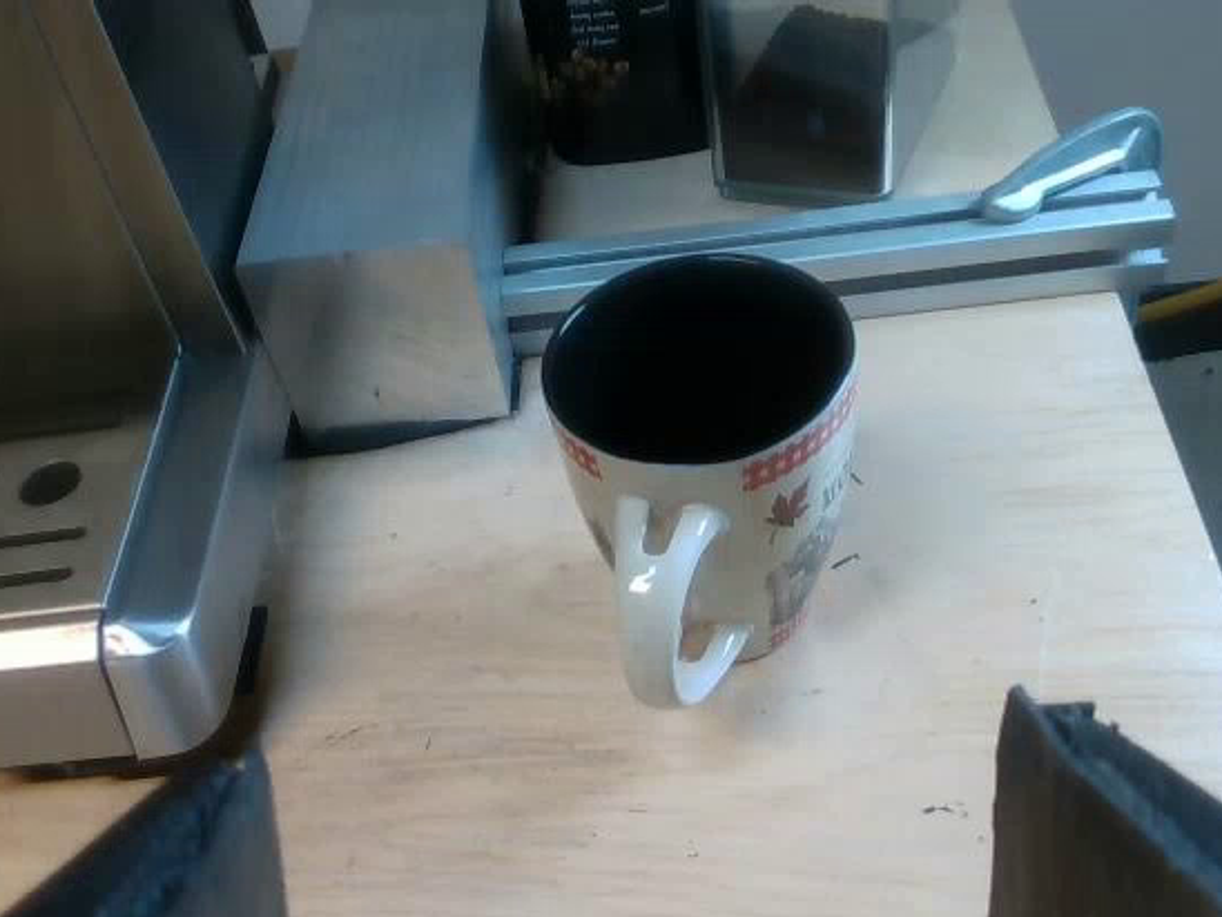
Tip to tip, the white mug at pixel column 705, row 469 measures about twelve centimetres.
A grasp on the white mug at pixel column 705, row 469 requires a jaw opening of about eight centimetres.
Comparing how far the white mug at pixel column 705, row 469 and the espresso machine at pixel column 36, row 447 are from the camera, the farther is the espresso machine.
